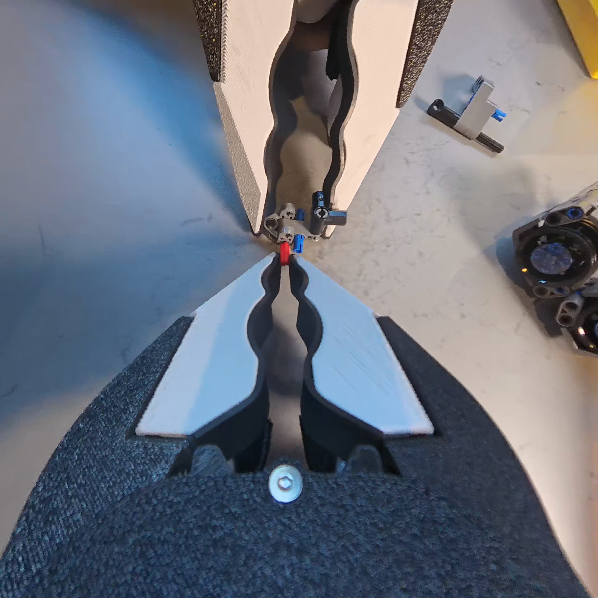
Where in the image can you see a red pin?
(284, 252)

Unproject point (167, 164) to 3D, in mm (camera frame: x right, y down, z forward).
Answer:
(-70, -72, 157)

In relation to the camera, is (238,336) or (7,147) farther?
(7,147)

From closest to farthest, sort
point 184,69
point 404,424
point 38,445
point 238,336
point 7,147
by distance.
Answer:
point 404,424, point 238,336, point 38,445, point 7,147, point 184,69

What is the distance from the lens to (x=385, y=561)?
45mm

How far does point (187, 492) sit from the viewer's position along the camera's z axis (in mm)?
51

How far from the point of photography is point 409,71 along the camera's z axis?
120mm

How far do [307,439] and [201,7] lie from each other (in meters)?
0.17

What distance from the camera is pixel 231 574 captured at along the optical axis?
0.04 meters

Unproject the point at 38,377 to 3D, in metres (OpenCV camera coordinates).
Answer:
(-0.109, 0.033, 0.125)

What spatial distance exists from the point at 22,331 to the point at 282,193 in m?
0.14

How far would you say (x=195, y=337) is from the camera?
87 mm

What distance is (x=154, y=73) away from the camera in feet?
0.55

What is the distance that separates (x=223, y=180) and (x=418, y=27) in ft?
0.35

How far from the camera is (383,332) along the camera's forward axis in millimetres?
91

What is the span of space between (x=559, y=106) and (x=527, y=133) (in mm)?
43

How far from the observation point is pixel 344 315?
0.10 metres
